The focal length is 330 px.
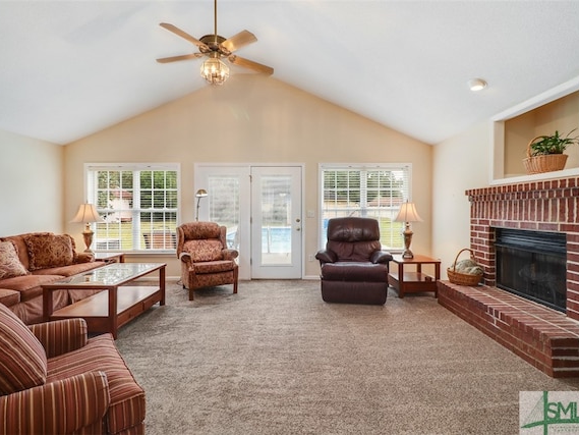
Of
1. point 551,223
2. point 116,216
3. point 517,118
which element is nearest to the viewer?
point 551,223

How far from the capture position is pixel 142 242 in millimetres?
5525

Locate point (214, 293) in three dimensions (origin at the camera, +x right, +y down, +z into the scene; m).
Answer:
(-1.03, 1.05, 4.56)

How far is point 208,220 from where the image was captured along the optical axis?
216 inches

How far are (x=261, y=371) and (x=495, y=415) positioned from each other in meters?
1.46

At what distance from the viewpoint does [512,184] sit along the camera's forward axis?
335 centimetres

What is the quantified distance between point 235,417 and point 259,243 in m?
3.70

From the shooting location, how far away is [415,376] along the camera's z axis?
2252 mm

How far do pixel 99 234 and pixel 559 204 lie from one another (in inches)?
243

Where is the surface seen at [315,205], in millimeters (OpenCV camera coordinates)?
(445, -203, 5455)

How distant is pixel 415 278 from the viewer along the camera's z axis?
15.1 feet

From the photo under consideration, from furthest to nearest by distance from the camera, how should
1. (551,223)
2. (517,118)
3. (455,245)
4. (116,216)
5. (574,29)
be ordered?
(116,216), (455,245), (517,118), (551,223), (574,29)

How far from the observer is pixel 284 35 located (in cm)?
381

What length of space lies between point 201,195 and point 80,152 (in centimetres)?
223

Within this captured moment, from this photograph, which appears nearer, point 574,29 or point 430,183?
point 574,29

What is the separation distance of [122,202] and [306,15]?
410 cm

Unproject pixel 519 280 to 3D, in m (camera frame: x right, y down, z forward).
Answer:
(2.41, 0.66, 3.37)

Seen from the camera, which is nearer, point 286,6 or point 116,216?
point 286,6

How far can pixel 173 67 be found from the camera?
4.43 meters

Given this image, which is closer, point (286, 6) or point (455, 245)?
point (286, 6)

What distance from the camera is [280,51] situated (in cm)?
426

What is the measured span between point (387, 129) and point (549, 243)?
309 centimetres

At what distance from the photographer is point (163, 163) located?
17.9 ft
